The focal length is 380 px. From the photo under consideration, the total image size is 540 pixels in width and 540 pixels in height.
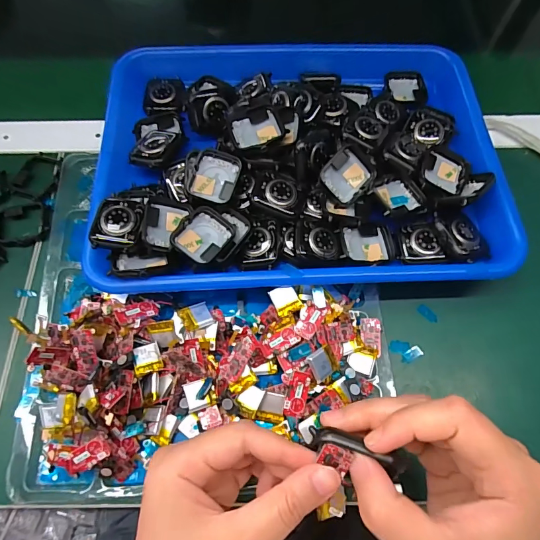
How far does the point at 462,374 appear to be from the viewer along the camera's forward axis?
0.282 metres

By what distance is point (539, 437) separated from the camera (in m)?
0.270

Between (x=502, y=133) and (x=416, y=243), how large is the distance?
0.562ft

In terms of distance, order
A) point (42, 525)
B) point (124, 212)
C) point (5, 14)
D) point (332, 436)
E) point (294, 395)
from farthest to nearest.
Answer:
1. point (5, 14)
2. point (42, 525)
3. point (124, 212)
4. point (294, 395)
5. point (332, 436)

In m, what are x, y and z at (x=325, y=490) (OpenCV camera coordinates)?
(0.025, 0.099, 0.173)

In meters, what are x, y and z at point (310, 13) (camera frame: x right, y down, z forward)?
(0.111, -0.708, 1.056)

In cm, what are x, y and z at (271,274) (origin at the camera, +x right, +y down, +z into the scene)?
(0.1, 0.3, 26.9)

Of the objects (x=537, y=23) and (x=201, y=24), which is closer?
(x=201, y=24)

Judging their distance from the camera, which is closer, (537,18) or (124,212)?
(124,212)

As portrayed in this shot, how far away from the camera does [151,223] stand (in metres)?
0.286

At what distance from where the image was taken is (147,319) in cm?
27.5

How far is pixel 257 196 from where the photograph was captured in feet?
0.974

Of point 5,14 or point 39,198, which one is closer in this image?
point 39,198

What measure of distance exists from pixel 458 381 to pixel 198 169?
253 millimetres

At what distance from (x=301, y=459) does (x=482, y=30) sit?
6.831 feet

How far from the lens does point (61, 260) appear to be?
12.22 inches

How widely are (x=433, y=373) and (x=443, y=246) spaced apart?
9.6cm

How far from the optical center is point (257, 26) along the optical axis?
108.5 centimetres

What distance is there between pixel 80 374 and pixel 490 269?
288 millimetres

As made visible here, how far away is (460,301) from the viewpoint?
304 mm

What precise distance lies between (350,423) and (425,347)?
5.18 inches

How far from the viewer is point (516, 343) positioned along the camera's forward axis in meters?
0.293

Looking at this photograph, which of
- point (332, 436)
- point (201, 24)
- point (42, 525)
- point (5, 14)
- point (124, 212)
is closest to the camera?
point (332, 436)
